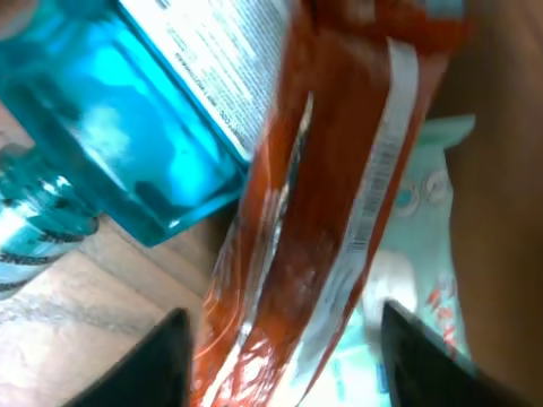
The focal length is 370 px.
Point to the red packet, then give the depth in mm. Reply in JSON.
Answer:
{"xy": [315, 204], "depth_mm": 86}

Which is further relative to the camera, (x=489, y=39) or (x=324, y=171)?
(x=489, y=39)

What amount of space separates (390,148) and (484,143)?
105 millimetres

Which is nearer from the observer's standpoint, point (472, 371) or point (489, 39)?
point (472, 371)

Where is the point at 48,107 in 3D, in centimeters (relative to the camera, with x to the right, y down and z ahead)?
(-5.3, -2.3, 8.8)

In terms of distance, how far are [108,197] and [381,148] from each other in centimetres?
7.0

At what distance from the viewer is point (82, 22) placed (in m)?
0.088

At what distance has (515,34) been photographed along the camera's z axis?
0.517ft

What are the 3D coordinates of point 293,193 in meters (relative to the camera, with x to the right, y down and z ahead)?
(0.005, -0.002, 0.086)

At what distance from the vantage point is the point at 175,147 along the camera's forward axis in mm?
94

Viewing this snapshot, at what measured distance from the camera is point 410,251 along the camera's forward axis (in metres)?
0.124

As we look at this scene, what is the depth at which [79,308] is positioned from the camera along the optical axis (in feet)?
0.434

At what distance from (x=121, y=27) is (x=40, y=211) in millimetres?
51

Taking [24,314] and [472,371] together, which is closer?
[472,371]

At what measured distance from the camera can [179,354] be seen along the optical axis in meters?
0.086

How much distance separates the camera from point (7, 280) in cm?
9.8

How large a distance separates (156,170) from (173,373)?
49 millimetres

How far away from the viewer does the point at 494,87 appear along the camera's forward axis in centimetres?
16.0
